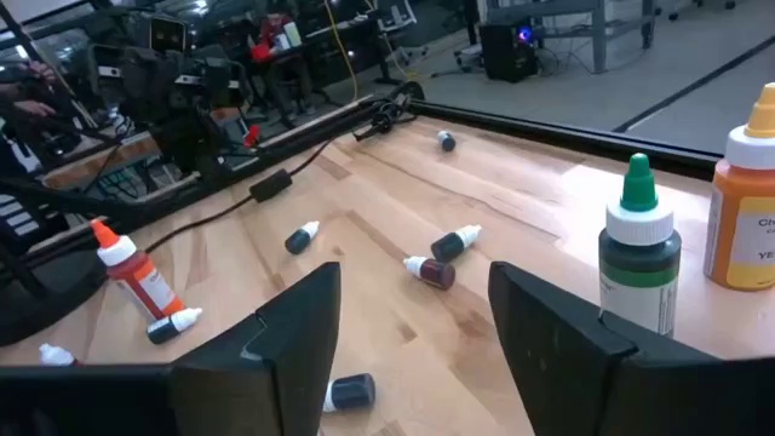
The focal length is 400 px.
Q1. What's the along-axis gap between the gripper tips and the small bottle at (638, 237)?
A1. 7.3 cm

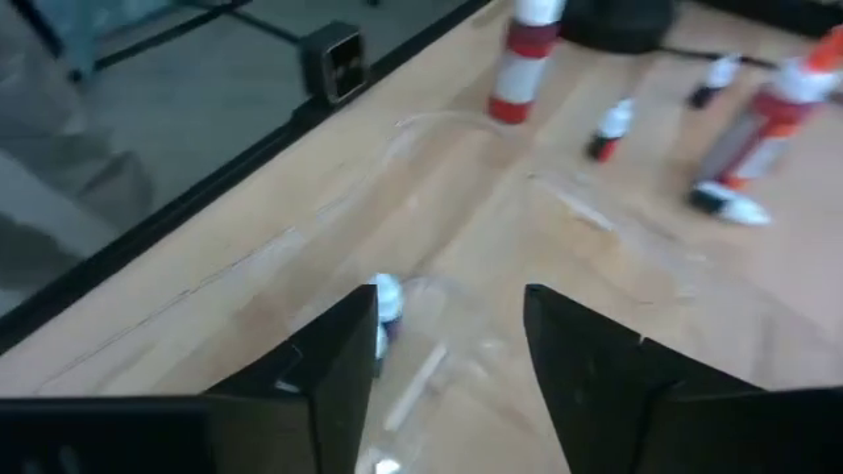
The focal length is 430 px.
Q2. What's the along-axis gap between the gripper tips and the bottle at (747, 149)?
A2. 18.5 cm

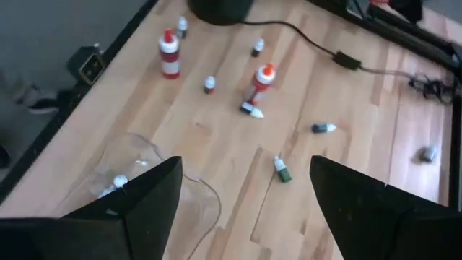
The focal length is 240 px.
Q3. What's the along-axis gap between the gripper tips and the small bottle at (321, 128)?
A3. 33.2 cm

